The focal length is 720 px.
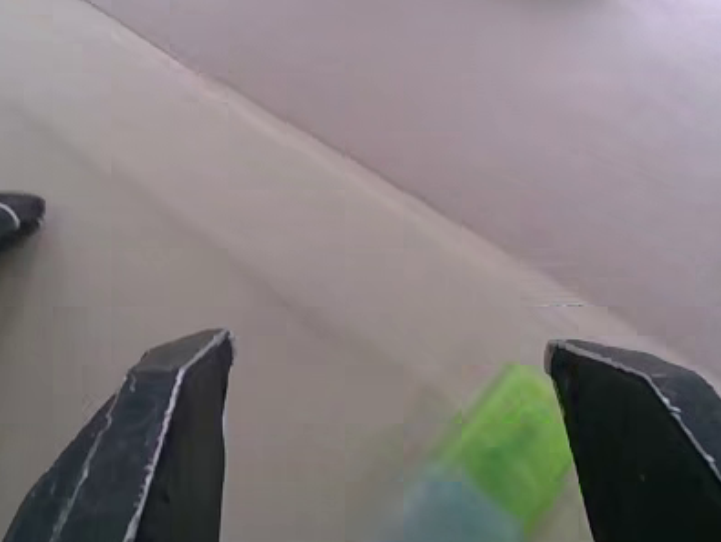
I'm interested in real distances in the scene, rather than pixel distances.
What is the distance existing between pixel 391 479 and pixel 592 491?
55 mm

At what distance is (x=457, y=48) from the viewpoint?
0.814 ft

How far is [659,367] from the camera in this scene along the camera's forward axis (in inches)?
3.22

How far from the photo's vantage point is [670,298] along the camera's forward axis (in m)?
0.187

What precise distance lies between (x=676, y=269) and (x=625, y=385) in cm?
12.5

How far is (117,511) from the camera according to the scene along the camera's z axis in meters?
0.060

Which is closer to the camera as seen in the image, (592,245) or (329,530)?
(329,530)

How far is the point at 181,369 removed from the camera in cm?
7.8

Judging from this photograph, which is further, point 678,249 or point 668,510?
point 678,249

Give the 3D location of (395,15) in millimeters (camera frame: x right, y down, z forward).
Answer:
(12, -90, 255)

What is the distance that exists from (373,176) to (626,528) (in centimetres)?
13.2

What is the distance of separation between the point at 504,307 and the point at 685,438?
0.105 meters

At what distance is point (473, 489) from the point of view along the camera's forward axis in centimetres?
14.0

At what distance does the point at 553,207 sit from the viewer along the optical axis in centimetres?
20.2

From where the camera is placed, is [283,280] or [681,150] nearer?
[283,280]

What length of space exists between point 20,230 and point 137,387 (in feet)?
0.333

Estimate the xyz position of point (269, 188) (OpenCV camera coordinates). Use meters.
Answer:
(-0.024, -0.021, 0.186)

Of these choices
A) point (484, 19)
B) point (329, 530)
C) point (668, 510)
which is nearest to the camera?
point (668, 510)

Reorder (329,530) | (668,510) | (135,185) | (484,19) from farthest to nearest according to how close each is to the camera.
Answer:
(484,19) → (135,185) → (329,530) → (668,510)

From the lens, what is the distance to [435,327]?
0.546ft

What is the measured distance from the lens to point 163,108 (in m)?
0.200

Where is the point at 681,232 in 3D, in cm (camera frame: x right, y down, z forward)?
(9.0, -1.1, 20.5)
